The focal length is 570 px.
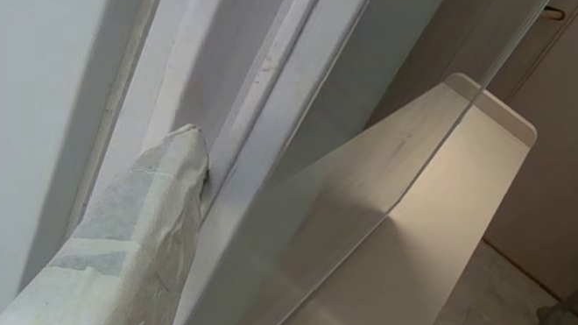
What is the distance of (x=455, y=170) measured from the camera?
0.70 meters

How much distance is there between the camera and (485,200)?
0.67 meters

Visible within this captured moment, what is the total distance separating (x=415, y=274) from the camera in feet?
1.65

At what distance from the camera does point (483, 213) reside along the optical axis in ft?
2.09

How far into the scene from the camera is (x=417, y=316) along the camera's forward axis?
46.4cm

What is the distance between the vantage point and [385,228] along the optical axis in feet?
1.78

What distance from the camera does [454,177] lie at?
680 mm

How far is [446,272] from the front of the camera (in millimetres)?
529

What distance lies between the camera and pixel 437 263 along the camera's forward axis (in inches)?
21.02
